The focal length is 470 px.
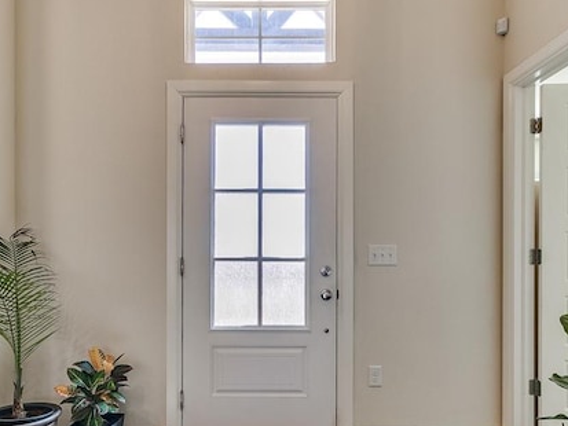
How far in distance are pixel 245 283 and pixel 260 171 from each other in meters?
0.67

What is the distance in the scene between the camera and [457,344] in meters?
2.73

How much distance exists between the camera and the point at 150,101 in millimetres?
2785

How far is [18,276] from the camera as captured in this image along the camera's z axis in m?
2.30

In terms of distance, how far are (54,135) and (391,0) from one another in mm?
2122

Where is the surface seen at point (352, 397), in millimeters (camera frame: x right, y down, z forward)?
(402, 1086, 2671)

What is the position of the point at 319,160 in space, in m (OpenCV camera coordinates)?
(0.21, -0.30, 2.79)

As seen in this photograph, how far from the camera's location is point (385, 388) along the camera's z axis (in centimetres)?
270

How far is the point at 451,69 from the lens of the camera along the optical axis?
9.40 feet

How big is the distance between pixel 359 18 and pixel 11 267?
244 centimetres

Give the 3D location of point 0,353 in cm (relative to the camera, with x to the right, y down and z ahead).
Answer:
(-158, 79, 251)

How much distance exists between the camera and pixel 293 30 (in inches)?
115

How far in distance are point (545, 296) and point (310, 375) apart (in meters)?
1.38

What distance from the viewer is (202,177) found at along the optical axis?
2.76m

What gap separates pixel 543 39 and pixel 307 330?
6.41 ft

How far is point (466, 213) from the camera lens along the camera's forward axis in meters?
2.80

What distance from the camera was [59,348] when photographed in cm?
264

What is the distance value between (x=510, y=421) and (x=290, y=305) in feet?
4.60
